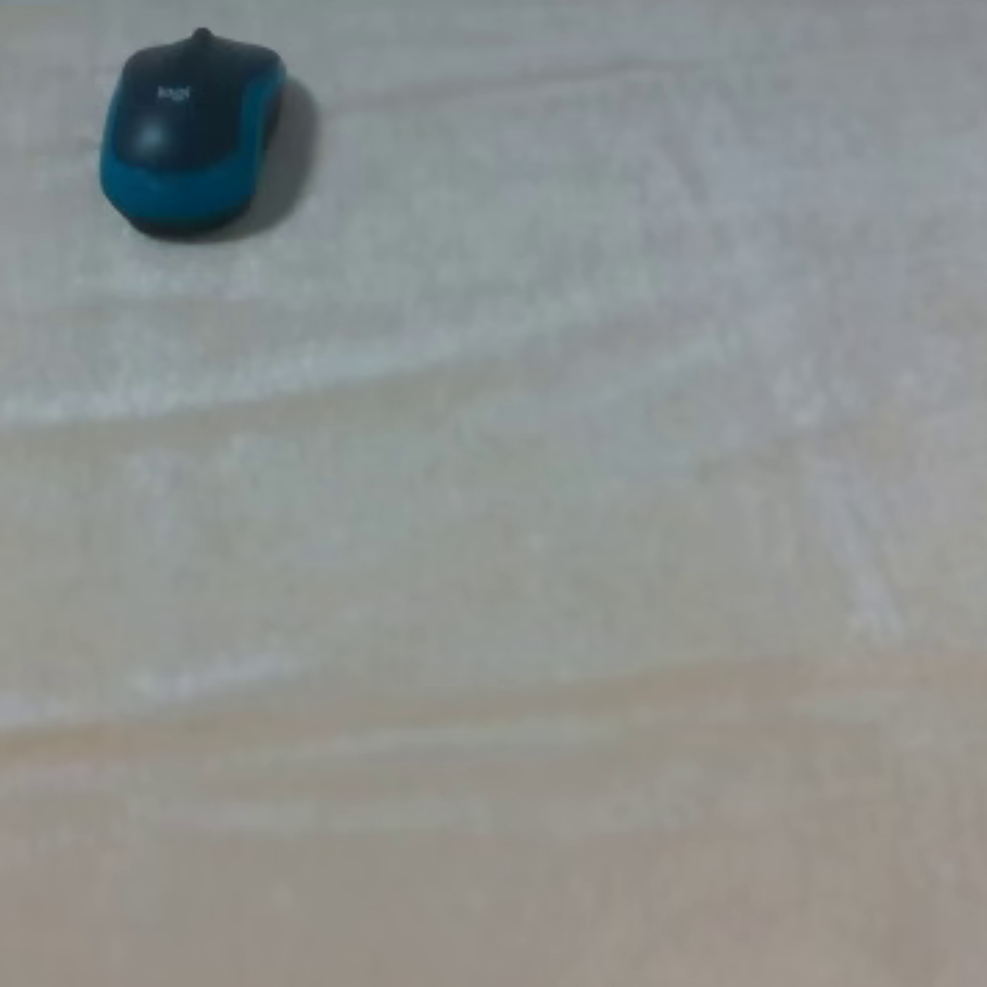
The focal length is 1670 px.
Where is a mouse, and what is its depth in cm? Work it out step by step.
Pixel: (193, 101)
Edge pixels: (110, 110), (262, 157)
Span in the image = sqrt((262 - 110)^2 + (157 - 110)^2) = 159 px
Physical span ≈ 5.3 cm
Depth = focal length * physical span / span in the image = 1670 * 5.3 / 159 = 55.7 cm
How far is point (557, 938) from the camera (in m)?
0.38
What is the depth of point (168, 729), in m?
0.43
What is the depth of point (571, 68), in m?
0.61
